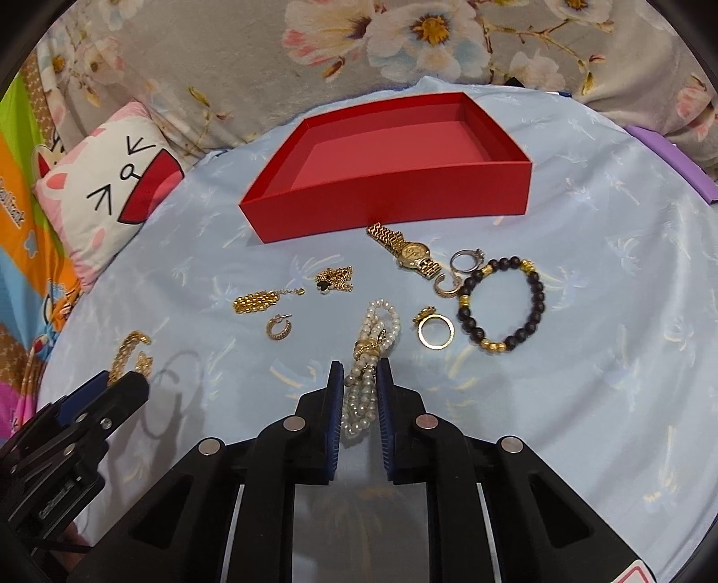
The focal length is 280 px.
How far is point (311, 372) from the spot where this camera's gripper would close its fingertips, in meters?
0.040

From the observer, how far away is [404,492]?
0.341 feet

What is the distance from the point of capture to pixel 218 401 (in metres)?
0.157

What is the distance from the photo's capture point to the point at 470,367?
0.135 m

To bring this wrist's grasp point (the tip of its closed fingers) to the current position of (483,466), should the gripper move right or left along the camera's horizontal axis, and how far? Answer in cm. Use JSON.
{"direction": "right", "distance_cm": 3.1}

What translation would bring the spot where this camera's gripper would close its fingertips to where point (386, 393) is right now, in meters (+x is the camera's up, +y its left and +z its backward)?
(0.006, -0.007, 0.040)

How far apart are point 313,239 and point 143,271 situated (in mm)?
279

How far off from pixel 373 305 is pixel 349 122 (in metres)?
0.322

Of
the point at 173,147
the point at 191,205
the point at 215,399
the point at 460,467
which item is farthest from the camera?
the point at 173,147

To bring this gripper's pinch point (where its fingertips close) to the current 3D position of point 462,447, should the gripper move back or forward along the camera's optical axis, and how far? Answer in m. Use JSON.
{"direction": "back", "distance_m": 0.068}

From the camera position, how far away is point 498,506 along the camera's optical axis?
49 mm

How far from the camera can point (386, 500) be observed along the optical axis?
0.104 meters

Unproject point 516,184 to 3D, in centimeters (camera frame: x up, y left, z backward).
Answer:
(8.8, -11.6, -17.1)

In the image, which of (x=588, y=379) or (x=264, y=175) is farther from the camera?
(x=264, y=175)

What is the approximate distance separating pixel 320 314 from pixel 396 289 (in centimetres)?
5.2

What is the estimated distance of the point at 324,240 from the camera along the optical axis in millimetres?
229

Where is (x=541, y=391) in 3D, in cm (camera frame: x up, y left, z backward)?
(-4.6, -9.2, -11.4)

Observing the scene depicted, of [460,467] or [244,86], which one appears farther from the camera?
[244,86]

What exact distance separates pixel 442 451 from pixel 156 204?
24.90 inches

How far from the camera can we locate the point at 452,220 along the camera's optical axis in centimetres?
20.7

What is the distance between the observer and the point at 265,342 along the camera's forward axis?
0.583ft

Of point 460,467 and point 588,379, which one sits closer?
point 460,467

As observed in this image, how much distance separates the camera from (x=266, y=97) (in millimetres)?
429

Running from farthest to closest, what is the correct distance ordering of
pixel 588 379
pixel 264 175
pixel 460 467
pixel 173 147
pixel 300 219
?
pixel 173 147, pixel 264 175, pixel 300 219, pixel 588 379, pixel 460 467

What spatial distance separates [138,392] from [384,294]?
16.0 centimetres

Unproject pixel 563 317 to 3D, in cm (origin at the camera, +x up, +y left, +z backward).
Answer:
(-1.0, -12.1, -13.4)

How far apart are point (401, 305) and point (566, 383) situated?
109 millimetres
